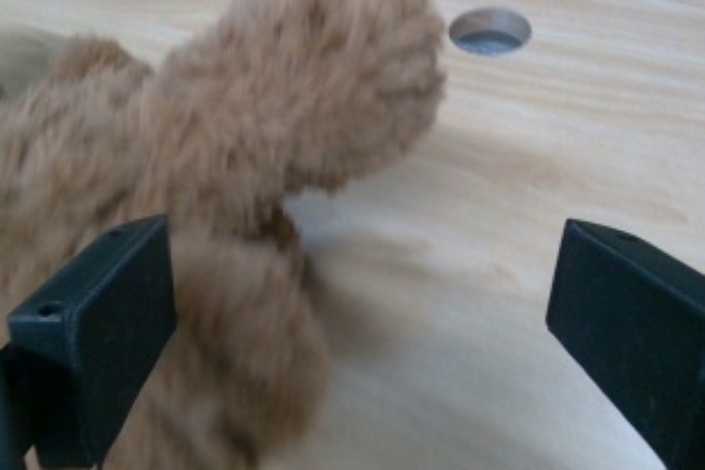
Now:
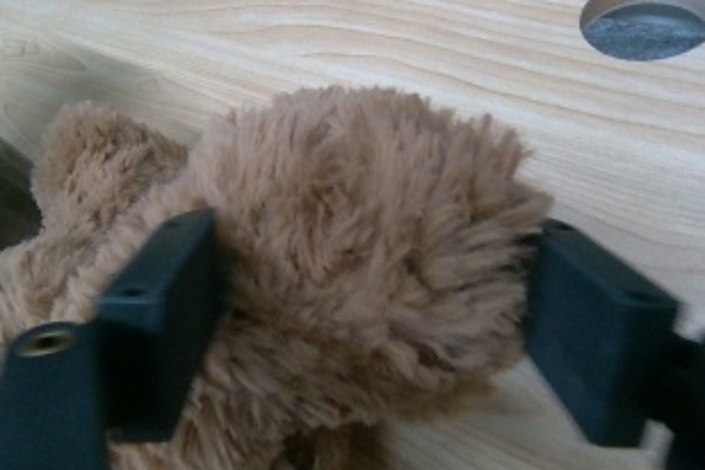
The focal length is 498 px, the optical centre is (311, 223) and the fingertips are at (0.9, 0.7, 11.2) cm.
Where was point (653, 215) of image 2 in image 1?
[494, 137]
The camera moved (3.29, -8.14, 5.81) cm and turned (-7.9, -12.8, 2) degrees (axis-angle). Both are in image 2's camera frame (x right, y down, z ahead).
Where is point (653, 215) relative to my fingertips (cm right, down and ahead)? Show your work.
Match in image 1: (494, 137)
Lens distortion: small
Corrected for the turn = (494, 137) rotated by (7.9, 12.8, -2) degrees = (640, 39)
Shift in y = 39 - 215 = -176 px
Pixels from centre = 39 - 223 = -184 px
Depth = (focal length × move down - pixels from centre × move ahead) / shift = (498 × (-8.14) - (-184) × 5.81) / (-176) = (-4053.72 - (-1069.04)) / (-176) = -2984.68 / (-176) = 17.0 cm
Right of the camera = (x - centre x) × depth / focal length = (653 - 311) × 17.0 / 498 = 11.7 cm
Down from the camera = (y - centre y) × depth / focal length = (215 - 223) × 17.0 / 498 = -0.3 cm
Offset = (right, down, depth) - fingertips = (11.7, -0.3, 17.0) - (0.9, 0.7, 11.2) = (10.8, -1.0, 5.8) cm
Is that point where the fingertips would close? no
